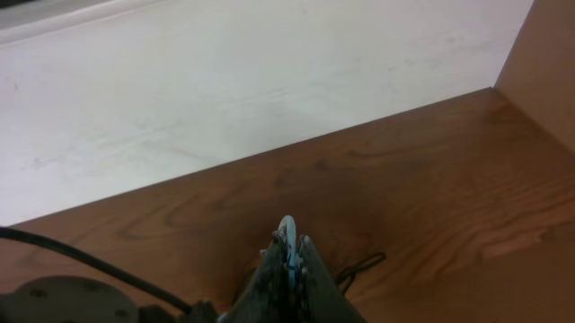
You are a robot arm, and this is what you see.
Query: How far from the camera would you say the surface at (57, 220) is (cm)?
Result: 63.5 cm.
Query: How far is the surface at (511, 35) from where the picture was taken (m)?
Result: 0.598 m.
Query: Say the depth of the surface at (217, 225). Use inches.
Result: 22.4 in.
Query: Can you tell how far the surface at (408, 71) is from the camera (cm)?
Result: 60.0 cm.
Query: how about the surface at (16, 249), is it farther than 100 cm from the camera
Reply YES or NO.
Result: NO.
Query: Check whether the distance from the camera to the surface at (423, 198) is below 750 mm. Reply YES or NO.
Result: YES.
